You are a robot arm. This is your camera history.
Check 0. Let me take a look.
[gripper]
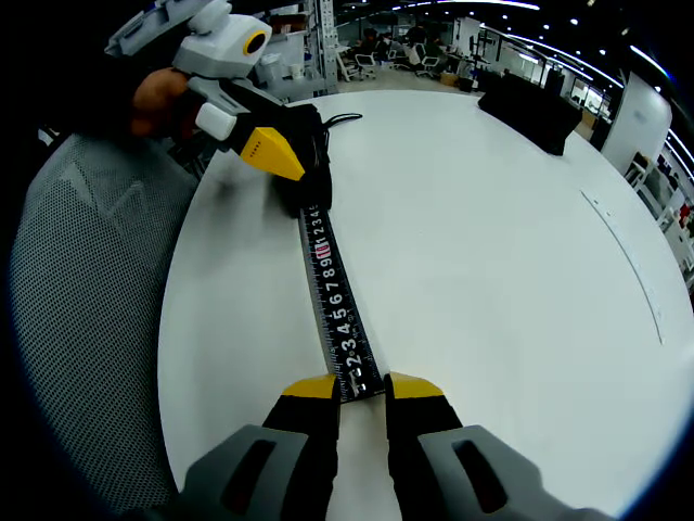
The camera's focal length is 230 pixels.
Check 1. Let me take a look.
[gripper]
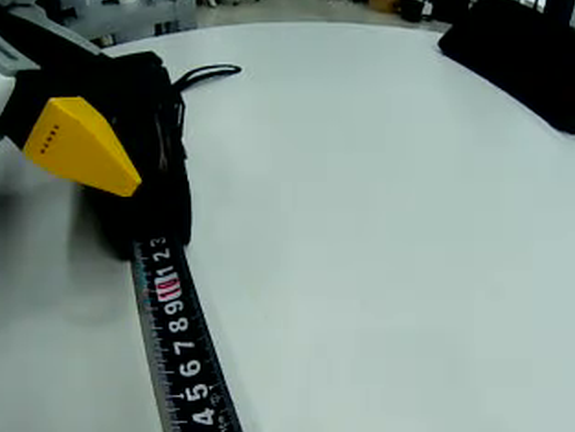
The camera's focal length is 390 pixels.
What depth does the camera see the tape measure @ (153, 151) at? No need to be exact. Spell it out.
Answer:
one hundred fifty-six millimetres
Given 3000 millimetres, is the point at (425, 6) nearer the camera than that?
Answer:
no
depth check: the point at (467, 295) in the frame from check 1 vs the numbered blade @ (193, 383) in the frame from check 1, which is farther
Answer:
the point at (467, 295) in the frame from check 1
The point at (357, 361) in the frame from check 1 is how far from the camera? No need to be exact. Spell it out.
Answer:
one hundred fifty-one millimetres
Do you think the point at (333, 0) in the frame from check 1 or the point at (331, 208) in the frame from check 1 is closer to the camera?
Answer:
the point at (331, 208) in the frame from check 1
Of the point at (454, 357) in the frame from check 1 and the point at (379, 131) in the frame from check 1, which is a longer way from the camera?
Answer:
the point at (379, 131) in the frame from check 1
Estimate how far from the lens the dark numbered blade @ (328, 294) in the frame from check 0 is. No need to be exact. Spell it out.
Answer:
one hundred forty-five millimetres
